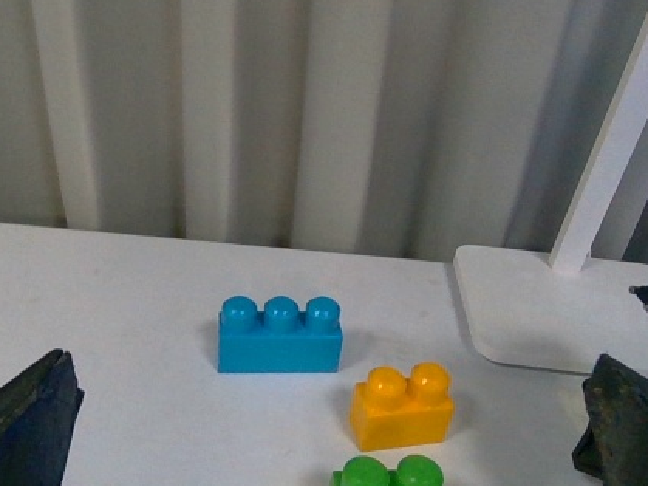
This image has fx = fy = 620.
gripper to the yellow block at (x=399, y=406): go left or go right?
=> right
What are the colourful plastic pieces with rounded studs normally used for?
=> Building things in play
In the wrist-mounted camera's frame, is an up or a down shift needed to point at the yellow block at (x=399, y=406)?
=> down
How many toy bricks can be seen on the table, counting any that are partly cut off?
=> Three bricks
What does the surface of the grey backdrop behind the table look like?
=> It has vertical folds running down it, like a hanging curtain.
